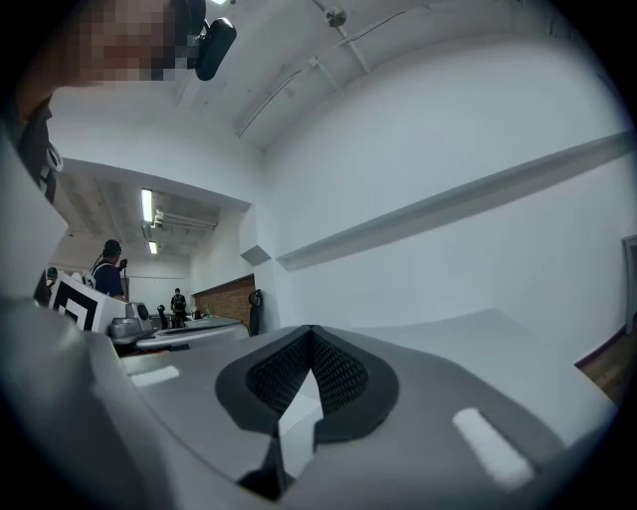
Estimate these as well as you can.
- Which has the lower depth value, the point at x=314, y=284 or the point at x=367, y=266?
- the point at x=367, y=266
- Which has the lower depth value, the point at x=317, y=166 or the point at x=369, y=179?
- the point at x=369, y=179
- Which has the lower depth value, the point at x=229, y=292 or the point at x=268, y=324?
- the point at x=268, y=324
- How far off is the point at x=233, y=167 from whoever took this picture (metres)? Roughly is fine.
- 1.6 m
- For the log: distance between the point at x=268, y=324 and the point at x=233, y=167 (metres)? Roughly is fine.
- 1.9 m
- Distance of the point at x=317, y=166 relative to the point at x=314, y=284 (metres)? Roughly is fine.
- 1.2 m
